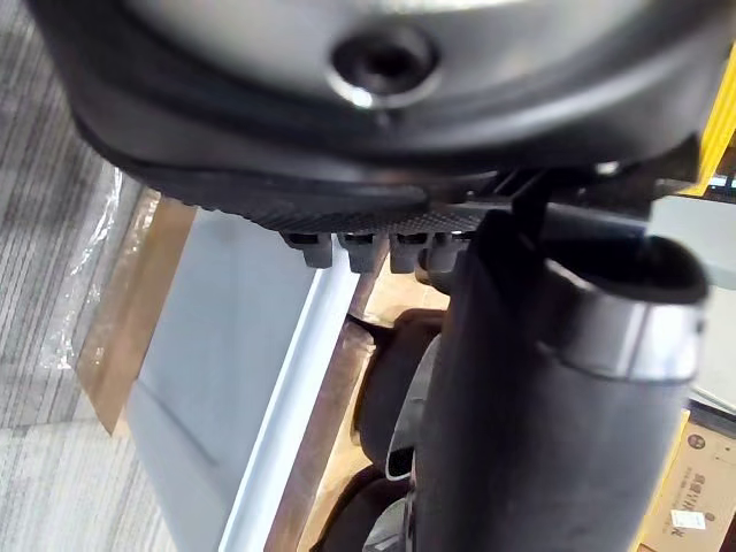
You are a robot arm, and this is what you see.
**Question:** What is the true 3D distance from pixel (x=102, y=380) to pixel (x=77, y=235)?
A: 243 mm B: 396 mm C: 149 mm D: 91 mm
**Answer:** A

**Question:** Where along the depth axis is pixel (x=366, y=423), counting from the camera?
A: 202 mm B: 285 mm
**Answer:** B

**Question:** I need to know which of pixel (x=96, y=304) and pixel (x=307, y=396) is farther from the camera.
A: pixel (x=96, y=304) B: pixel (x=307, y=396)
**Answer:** A

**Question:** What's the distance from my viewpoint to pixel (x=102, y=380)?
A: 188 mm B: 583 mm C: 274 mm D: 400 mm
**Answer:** B

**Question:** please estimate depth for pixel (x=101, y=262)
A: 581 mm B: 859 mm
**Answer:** A

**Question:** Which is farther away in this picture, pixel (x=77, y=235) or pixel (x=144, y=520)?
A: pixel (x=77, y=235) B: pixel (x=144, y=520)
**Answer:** B

